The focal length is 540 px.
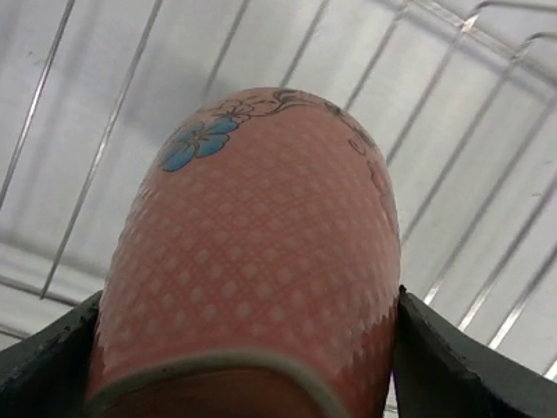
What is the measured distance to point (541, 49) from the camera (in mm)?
276

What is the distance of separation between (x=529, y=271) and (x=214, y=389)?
0.283m

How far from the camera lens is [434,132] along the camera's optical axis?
28.2 centimetres

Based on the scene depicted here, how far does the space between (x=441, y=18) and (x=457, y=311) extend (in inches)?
6.60

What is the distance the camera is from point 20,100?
0.248 metres

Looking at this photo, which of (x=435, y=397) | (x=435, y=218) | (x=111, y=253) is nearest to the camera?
(x=435, y=397)

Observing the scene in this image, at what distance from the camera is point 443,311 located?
32.1cm

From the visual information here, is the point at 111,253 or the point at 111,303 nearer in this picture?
the point at 111,303

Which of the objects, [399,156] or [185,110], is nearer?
[185,110]

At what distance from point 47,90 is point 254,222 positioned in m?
0.184

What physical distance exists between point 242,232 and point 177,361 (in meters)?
0.027

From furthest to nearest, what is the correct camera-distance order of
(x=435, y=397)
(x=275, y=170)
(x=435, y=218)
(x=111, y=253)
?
(x=435, y=218) → (x=111, y=253) → (x=275, y=170) → (x=435, y=397)

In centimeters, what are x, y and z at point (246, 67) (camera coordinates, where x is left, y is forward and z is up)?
(1.5, 25.8, 6.6)

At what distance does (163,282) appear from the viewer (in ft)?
0.322

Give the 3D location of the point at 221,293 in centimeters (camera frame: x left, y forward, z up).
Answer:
(1.0, 9.3, -1.5)

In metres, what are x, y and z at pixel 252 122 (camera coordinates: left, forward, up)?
(0.006, 0.133, 0.021)

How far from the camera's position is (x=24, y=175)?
0.259m

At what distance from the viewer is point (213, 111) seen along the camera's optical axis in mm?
143

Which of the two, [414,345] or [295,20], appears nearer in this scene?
[414,345]

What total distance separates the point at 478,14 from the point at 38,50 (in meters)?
0.206

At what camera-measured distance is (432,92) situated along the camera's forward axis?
275 millimetres

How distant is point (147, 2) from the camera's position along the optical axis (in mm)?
242

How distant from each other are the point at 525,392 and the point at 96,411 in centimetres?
7.1
